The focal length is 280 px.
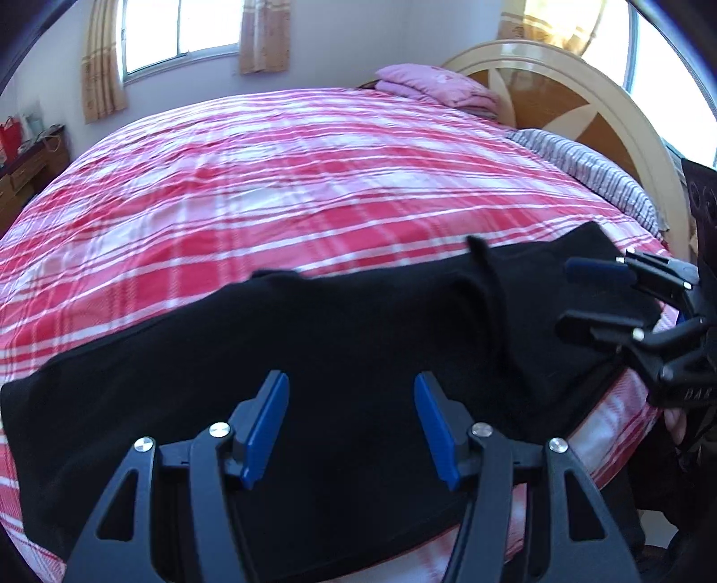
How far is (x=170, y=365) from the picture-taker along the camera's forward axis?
11.7 cm

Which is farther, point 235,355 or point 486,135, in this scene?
point 486,135

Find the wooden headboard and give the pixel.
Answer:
(560, 98)

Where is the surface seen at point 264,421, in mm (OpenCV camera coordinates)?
(-29, 38, 82)

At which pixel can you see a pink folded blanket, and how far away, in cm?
[439, 87], 88.2 cm

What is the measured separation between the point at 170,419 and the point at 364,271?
14.0 cm

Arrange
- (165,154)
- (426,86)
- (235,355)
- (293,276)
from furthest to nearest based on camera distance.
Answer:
1. (426,86)
2. (165,154)
3. (293,276)
4. (235,355)

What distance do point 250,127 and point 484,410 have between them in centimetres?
60.9

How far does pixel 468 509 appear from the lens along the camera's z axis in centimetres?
4.6

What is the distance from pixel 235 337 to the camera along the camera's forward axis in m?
0.131

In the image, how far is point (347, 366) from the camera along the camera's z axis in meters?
0.139

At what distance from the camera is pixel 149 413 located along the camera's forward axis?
10.4 centimetres

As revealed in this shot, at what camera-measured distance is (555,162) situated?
23.64 inches

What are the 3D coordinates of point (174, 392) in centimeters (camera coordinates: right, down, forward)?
(-8.9, 4.3, 11.2)

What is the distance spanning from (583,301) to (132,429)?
331mm

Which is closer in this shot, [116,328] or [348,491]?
[348,491]

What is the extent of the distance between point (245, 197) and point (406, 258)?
179mm

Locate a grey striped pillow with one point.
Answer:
(592, 169)

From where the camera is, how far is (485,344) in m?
0.153

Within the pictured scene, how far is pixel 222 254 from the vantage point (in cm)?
19.6
